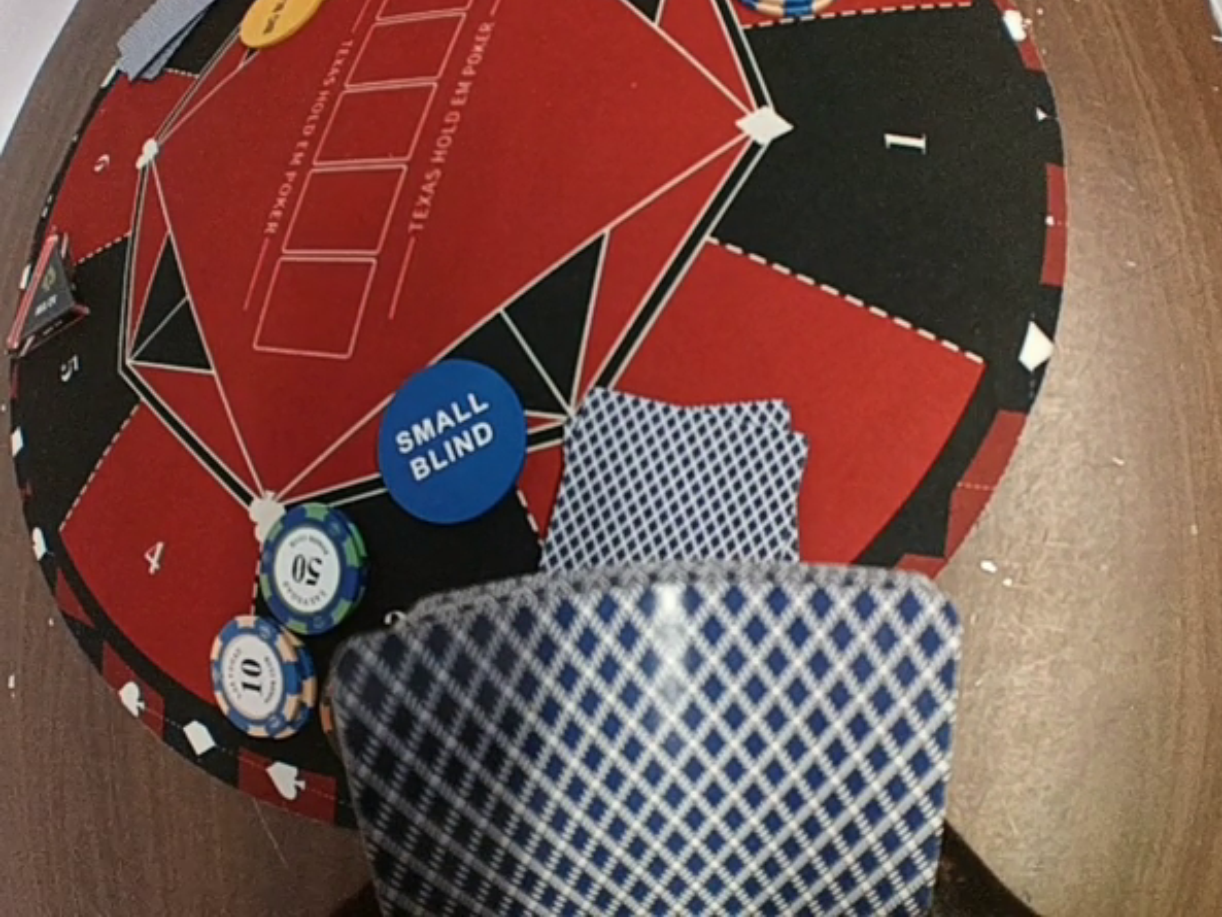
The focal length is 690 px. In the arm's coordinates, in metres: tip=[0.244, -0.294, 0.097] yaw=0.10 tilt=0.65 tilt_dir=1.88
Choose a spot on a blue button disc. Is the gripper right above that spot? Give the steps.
Blue button disc: at (450, 452)
Going straight down, the gripper lands at: (685, 802)
Offset right in the image: about -0.080 m
Offset up in the image: about 0.069 m
Image right, in the arm's axes = (cos(yaw), sin(yaw)) = (cos(0.10), sin(0.10)) = (0.995, 0.100)
Image up, in the arm's axes = (-sin(yaw), cos(yaw)) = (-0.100, 0.995)
Move = offset right * image right + offset up * image up = -0.080 * (0.995, 0.100) + 0.069 * (-0.100, 0.995) = (-0.087, 0.061) m
Goal = tip + move = (0.244, -0.294) + (-0.087, 0.061) = (0.157, -0.233) m
Distance to move = sqrt((-0.087)^2 + 0.061^2) = 0.106 m
Lined up (within 0.02 m)? 0.106 >= 0.02, so no
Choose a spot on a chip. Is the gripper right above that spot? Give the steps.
Chip: at (314, 551)
Going straight down, the gripper lands at: (685, 802)
Offset right in the image: about -0.126 m
Offset up in the image: about 0.039 m
Image right, in the arm's axes = (cos(yaw), sin(yaw)) = (cos(0.10), sin(0.10)) = (0.995, 0.100)
Image up, in the arm's axes = (-sin(yaw), cos(yaw)) = (-0.100, 0.995)
Move = offset right * image right + offset up * image up = -0.126 * (0.995, 0.100) + 0.039 * (-0.100, 0.995) = (-0.129, 0.026) m
Goal = tip + move = (0.244, -0.294) + (-0.129, 0.026) = (0.115, -0.268) m
Distance to move = sqrt((-0.129)^2 + 0.026^2) = 0.132 m
Lined up (within 0.02 m)? 0.132 >= 0.02, so no
